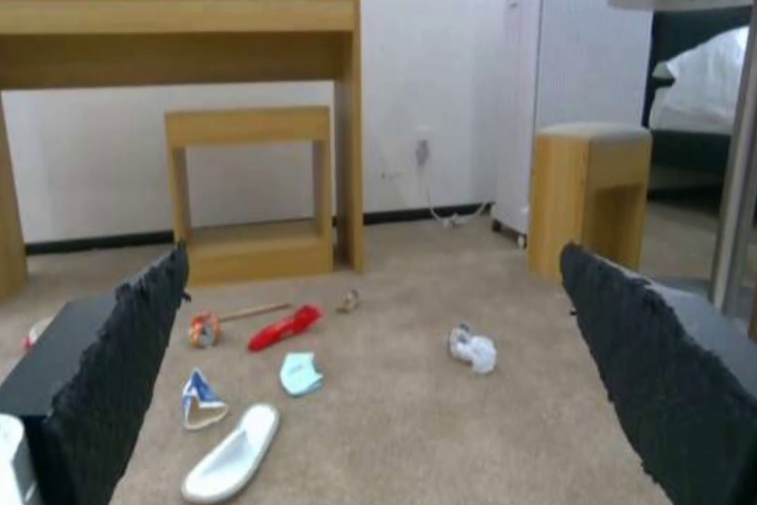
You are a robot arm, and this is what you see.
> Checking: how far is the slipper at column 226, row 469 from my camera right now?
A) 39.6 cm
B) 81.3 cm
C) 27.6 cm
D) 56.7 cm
B
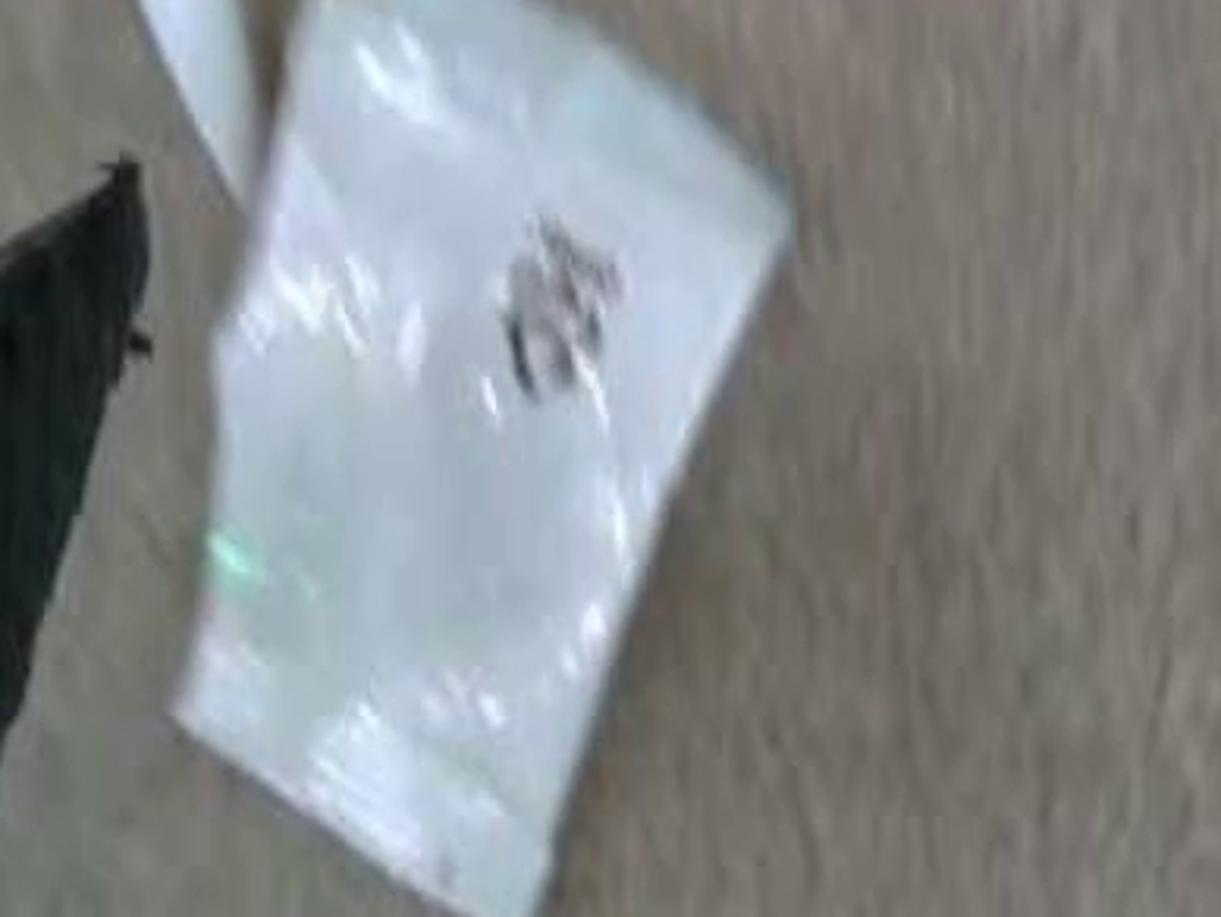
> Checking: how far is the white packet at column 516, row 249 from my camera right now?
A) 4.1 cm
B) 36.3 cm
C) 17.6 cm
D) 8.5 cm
C
